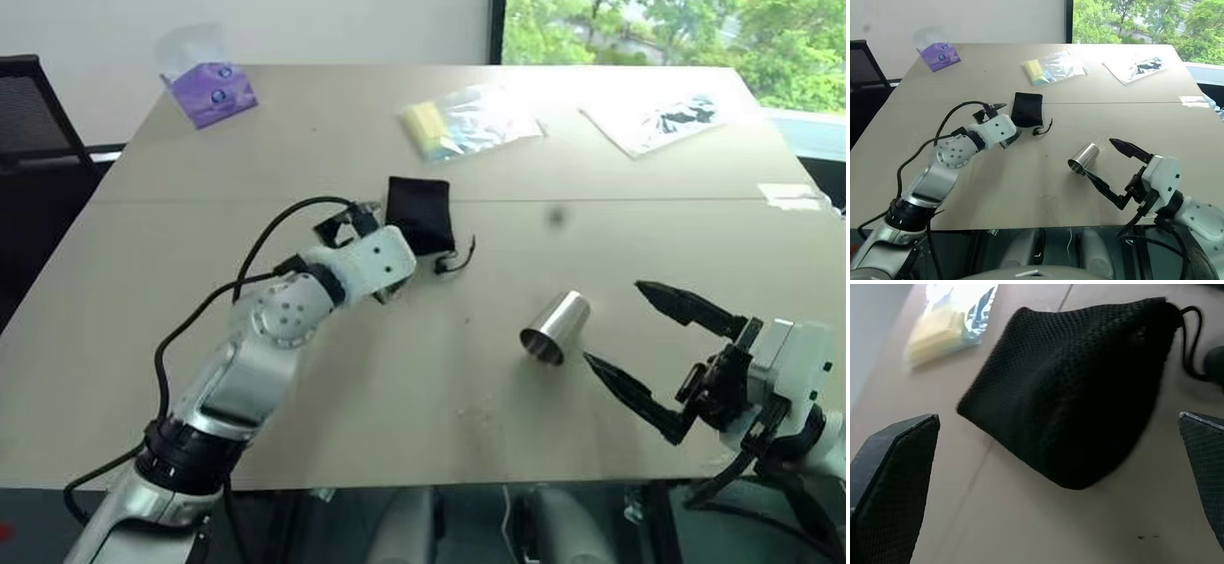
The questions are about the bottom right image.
Which object, the black drawstring pouch at (1073, 392) or the surface at (943, 348), has more distance to the camera? That would be the surface at (943, 348).
how much further is the surface at (1037, 414) than the surface at (1220, 404) from the cam Just about 2.2 cm.
Which is more close to camera, the surface at (966, 319) or the surface at (1077, 537)? The surface at (1077, 537), I think.
